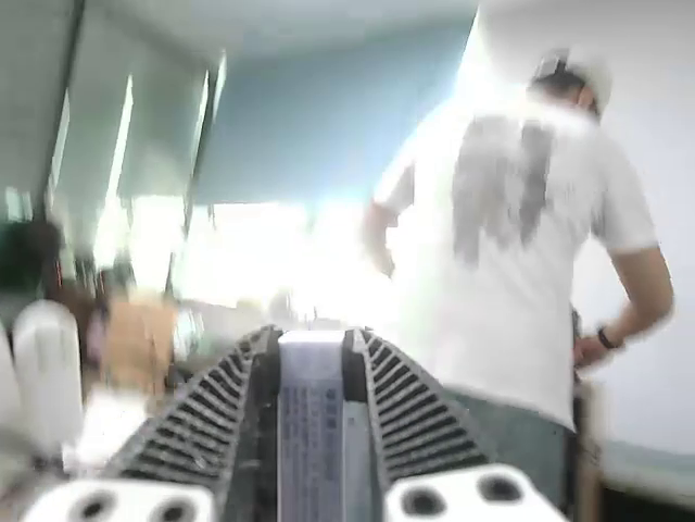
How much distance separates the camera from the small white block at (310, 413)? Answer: 121 millimeters
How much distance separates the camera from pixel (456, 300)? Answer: 816 millimeters
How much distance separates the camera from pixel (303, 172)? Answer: 2660 millimeters
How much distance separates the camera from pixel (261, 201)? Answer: 2803 millimeters
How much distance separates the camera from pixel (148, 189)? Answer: 3083 millimeters
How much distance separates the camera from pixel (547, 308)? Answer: 793 millimeters
